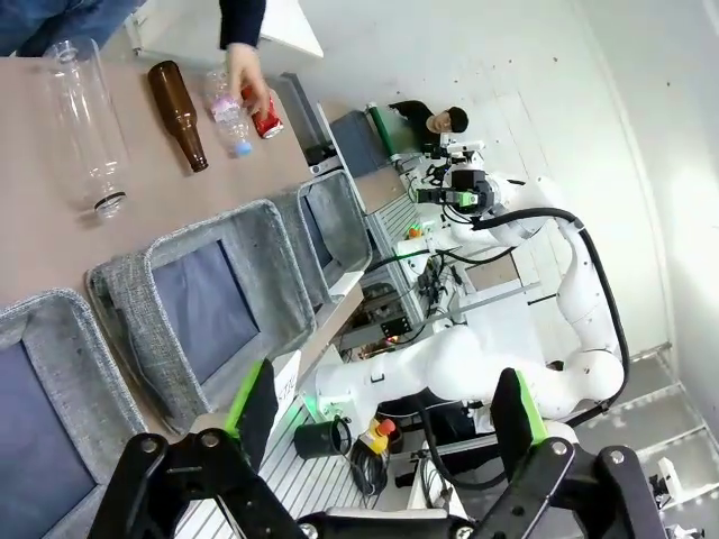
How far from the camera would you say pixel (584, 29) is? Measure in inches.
Approximately 98.6 in.
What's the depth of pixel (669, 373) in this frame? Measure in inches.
It's roughly 119.3 in from the lens.
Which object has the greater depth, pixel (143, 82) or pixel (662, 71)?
I think pixel (662, 71).
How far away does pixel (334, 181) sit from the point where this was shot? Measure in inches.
Its depth is about 36.0 in.
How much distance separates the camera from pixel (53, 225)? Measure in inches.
The depth is 14.2 in.
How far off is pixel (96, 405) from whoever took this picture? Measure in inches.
Approximately 12.5 in.
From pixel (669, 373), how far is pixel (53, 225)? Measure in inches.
About 171.9 in.
